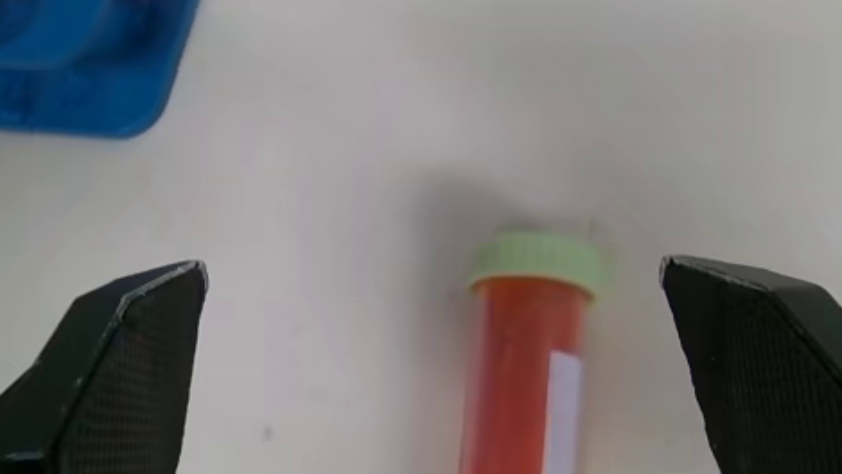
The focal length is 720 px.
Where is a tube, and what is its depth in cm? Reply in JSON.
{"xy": [523, 413], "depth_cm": 17.2}
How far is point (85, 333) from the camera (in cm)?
7.4
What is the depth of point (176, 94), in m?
0.250
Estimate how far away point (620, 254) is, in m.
0.201
